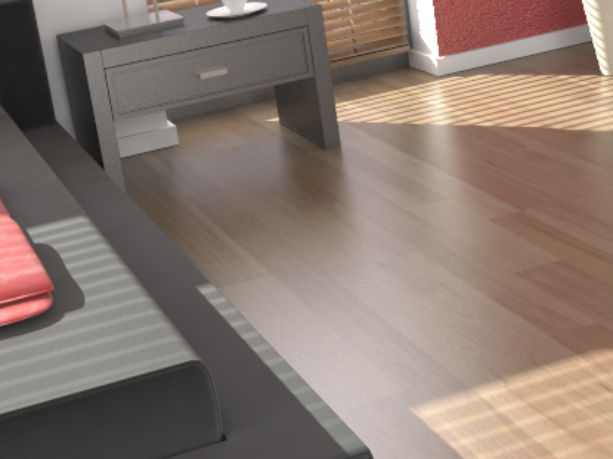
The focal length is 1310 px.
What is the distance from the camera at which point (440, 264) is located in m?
2.85

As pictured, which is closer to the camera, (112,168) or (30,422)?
(30,422)

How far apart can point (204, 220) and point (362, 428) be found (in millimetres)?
1254

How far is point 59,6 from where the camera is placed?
3874mm

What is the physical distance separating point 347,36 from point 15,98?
4.27 ft

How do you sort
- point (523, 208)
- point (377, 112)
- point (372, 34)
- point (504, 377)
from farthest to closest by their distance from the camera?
point (372, 34) > point (377, 112) > point (523, 208) > point (504, 377)

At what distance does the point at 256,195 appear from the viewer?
3498 millimetres

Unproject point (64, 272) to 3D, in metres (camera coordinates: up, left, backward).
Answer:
(-0.07, 0.41, -2.21)

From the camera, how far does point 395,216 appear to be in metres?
3.19

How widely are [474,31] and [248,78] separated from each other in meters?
1.13

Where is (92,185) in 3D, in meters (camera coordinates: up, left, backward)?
(0.11, 0.51, -3.13)

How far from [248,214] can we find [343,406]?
3.72 ft

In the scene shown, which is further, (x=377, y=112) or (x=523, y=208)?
(x=377, y=112)

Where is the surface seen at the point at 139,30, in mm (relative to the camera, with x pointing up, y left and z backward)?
(565, 473, -3671)

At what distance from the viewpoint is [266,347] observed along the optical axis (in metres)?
2.11

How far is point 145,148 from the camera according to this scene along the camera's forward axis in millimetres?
4070

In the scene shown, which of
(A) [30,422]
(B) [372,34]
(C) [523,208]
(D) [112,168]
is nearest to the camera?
(A) [30,422]

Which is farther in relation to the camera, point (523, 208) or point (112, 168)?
point (112, 168)

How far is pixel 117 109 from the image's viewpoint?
357 centimetres

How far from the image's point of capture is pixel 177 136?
13.8 ft

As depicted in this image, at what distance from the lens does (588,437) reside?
2.08 meters

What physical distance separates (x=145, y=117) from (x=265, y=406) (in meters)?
2.27

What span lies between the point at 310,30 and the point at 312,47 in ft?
0.17
